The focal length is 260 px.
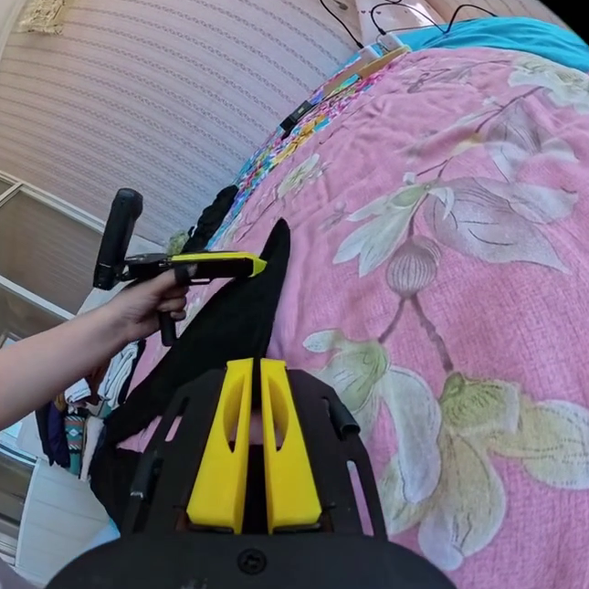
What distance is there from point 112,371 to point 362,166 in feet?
3.293

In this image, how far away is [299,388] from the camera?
0.093 m

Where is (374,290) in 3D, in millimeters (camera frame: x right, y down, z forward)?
(41, -3, 132)

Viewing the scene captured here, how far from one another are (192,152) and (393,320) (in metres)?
1.776

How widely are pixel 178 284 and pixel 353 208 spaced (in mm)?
201

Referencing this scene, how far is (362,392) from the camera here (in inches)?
4.03

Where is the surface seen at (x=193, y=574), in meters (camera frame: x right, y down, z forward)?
(-0.018, 0.052, 0.026)

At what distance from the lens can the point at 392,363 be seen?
0.100 m

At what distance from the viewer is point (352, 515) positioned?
0.154ft

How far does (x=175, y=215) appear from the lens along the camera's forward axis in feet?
5.882

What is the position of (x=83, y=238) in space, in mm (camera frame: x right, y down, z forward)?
(-1613, -548, 1601)

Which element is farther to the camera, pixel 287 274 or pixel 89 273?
pixel 89 273

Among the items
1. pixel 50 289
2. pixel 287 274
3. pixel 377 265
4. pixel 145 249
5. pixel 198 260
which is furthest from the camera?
pixel 145 249

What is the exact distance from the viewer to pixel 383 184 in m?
0.192

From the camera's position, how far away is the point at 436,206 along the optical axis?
12.8 cm

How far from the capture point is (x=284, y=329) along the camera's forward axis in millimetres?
174

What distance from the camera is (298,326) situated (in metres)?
0.165

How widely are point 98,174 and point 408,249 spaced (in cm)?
215.3

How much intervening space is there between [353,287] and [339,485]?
0.108 m

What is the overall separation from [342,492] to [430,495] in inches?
1.17

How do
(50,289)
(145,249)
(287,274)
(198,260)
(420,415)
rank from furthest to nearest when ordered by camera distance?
1. (145,249)
2. (50,289)
3. (198,260)
4. (287,274)
5. (420,415)

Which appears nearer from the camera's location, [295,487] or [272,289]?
[295,487]

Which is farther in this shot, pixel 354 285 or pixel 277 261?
pixel 277 261
